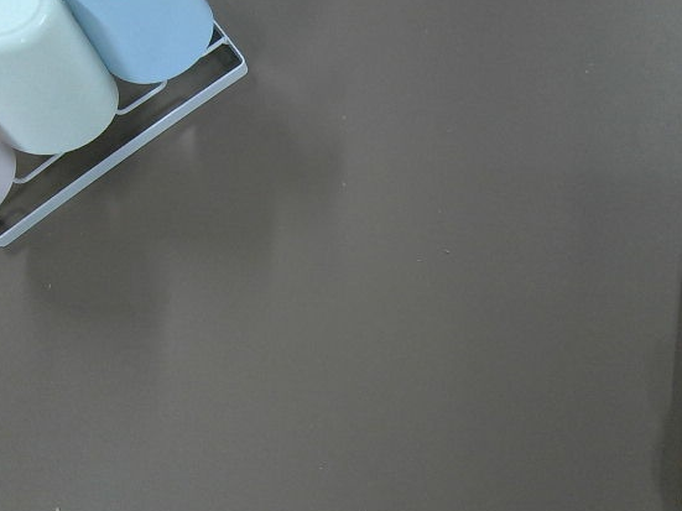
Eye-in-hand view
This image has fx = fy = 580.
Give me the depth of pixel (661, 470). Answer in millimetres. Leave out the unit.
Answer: 383
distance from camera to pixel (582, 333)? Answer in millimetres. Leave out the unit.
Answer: 399
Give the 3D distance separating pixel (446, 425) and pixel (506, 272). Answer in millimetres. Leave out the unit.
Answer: 114
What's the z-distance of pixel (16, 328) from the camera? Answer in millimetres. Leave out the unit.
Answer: 407
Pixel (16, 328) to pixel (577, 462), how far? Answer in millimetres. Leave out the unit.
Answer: 396
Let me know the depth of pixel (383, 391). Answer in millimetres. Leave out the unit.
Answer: 395
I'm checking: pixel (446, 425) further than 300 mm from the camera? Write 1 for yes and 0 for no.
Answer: 1
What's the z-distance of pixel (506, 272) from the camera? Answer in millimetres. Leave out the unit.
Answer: 407
